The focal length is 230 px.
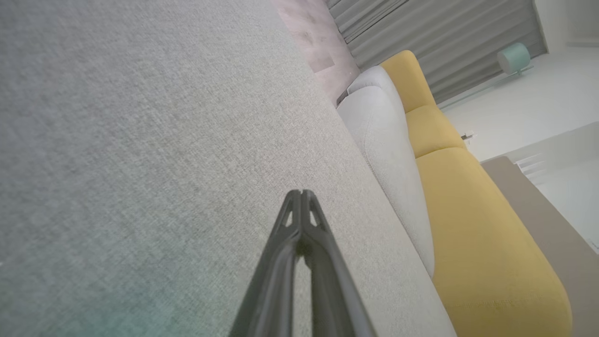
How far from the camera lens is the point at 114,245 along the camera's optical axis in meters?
0.093

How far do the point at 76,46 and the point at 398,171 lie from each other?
0.739 m

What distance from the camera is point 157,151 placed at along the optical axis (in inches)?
4.58

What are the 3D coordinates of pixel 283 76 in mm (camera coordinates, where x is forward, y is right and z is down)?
(252, -17, -113)

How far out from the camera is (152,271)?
100 mm

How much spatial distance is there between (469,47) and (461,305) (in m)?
3.402

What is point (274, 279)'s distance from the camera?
6.3 centimetres

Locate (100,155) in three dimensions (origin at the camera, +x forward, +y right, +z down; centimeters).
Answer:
(9.8, -8.7, -1.1)

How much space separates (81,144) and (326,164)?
198 mm

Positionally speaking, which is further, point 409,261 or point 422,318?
point 409,261

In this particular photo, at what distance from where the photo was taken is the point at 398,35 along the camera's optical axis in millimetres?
2984

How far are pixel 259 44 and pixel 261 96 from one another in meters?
0.078

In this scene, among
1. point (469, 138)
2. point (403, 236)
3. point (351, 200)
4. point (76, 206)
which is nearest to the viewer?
point (76, 206)

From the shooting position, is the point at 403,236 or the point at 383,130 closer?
the point at 403,236

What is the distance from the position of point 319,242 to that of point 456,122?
9.788 feet

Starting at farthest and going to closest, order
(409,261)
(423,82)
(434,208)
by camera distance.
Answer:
(423,82) > (434,208) > (409,261)

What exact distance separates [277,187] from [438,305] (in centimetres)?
46.9

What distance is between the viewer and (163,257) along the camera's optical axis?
104 mm

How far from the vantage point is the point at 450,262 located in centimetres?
83.2

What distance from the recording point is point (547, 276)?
0.644 metres

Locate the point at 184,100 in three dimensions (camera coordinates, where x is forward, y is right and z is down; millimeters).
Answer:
(138, -70, -48)

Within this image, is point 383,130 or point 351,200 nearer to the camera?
point 351,200

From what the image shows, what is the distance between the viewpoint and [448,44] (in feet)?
9.439
